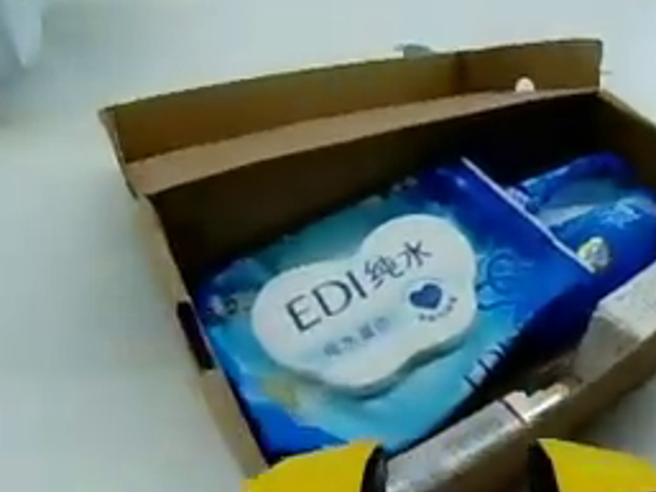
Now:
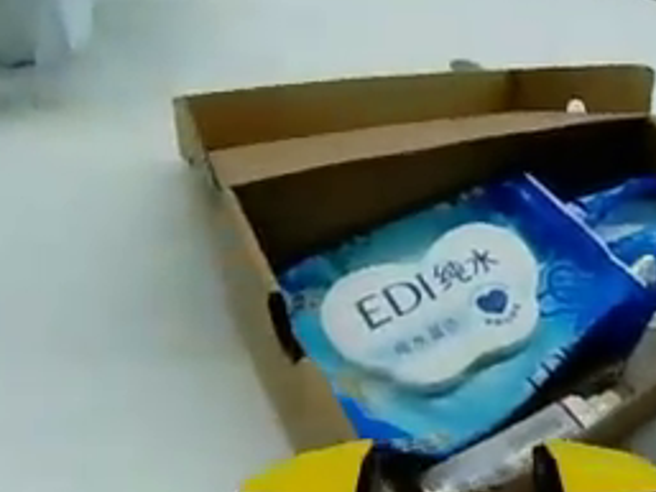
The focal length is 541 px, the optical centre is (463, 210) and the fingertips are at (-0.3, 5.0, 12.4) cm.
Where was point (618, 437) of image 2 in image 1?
[575, 432]
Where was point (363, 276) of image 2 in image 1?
[294, 276]
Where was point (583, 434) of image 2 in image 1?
[528, 432]
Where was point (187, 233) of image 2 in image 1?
[129, 242]
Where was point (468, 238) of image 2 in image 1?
[401, 231]
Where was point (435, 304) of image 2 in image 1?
[365, 303]
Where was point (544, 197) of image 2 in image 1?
[482, 183]
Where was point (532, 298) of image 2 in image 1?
[469, 290]
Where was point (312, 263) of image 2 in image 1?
[241, 266]
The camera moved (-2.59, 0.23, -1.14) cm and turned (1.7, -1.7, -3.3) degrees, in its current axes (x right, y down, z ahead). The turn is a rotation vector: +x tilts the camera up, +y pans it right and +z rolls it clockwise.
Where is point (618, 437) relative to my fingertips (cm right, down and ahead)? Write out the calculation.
In image 1: (575, 432)
Lens distortion: too large to triangulate
Depth ≈ 24.4 cm
Right of the camera ≈ 7.7 cm
Down from the camera ≈ 11.3 cm
From the fingertips = (right, down, depth) - fingertips = (7.7, 11.3, 24.4) - (-0.3, 5.0, 12.4) = (8.0, 6.3, 12.0) cm
Between the fingers? no
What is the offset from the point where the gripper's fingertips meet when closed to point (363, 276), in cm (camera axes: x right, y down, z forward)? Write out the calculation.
In image 1: (294, 276)
Lens distortion: too large to triangulate
Depth ≈ 25.7 cm
Right of the camera = (x - centre x) * depth / focal length = (363 - 463) * 25.7 / 541 = -4.8 cm
Down from the camera = (y - centre y) * depth / focal length = (276 - 210) * 25.7 / 541 = 3.1 cm
From the fingertips = (right, down, depth) - fingertips = (-4.8, 3.1, 25.7) - (-0.3, 5.0, 12.4) = (-4.5, -1.9, 13.3) cm
Between the fingers? no
